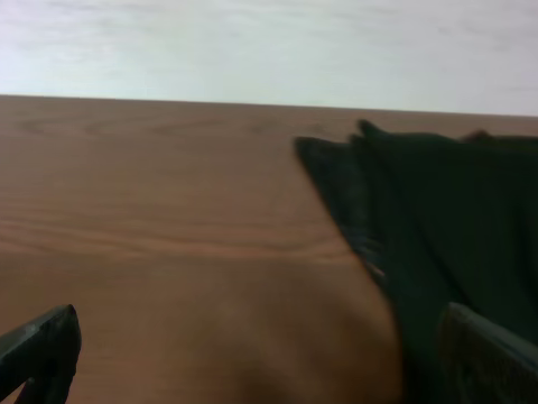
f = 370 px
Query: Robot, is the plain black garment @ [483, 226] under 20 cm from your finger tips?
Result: nope
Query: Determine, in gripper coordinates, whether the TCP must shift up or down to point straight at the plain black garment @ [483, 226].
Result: down
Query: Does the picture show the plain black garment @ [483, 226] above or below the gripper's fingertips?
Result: above
